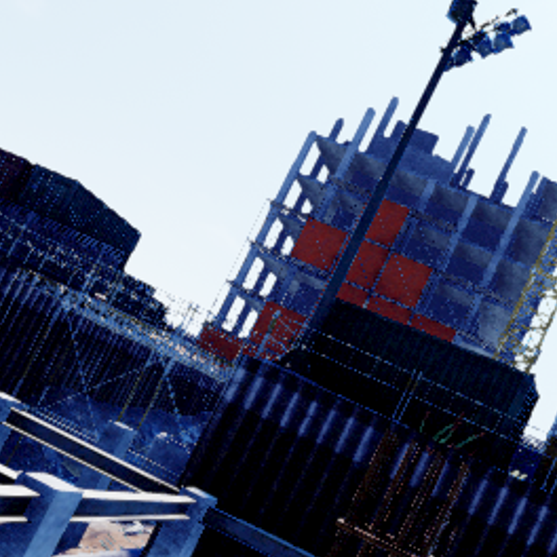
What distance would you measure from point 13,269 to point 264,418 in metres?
14.7

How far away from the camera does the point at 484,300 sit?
184 ft

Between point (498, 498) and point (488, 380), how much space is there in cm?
325

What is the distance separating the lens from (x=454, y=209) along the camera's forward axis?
63.6 metres

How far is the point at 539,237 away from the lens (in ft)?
194

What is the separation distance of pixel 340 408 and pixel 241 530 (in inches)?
156

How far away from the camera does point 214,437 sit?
16.7 m

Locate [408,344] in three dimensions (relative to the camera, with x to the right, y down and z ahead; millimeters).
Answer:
(3442, 1767, 17601)

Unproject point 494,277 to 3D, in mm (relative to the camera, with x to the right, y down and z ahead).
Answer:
(19735, -122, 60297)

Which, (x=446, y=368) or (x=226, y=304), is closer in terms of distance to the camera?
(x=446, y=368)

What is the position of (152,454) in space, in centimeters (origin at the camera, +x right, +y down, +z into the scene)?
(-467, 683, 2637)

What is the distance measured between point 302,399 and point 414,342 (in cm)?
344

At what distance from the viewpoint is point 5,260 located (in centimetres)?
2713

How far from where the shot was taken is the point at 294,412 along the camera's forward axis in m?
16.4

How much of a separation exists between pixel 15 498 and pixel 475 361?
37.2 feet

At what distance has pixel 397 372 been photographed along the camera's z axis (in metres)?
17.4

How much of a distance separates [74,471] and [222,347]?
3037cm

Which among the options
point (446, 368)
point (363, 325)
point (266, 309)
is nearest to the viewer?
point (446, 368)

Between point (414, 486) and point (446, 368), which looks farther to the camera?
point (446, 368)

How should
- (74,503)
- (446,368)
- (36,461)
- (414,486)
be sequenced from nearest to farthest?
(74,503) → (414,486) → (446,368) → (36,461)

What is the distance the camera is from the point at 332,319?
61.6ft

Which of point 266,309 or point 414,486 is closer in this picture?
point 414,486

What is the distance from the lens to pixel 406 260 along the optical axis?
56942 millimetres
